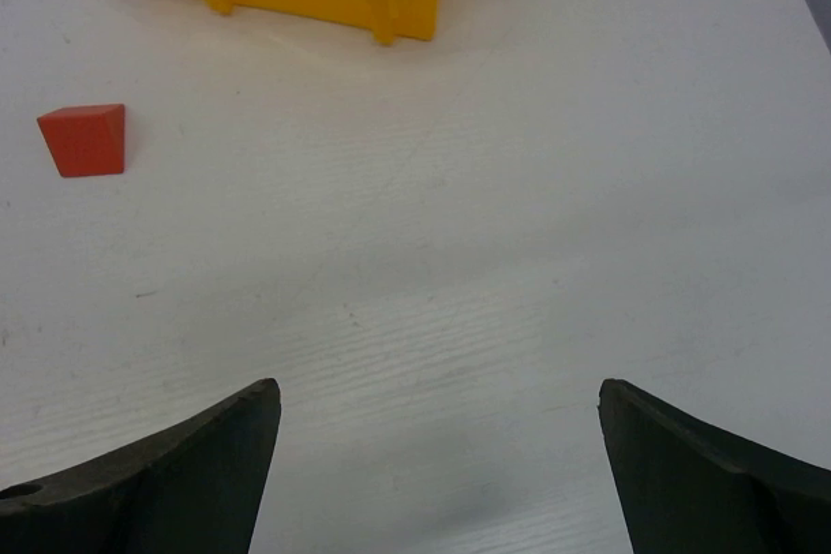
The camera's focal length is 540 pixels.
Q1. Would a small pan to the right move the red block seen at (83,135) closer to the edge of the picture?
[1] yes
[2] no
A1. 1

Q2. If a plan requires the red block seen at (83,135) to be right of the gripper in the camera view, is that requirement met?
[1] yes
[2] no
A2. 2

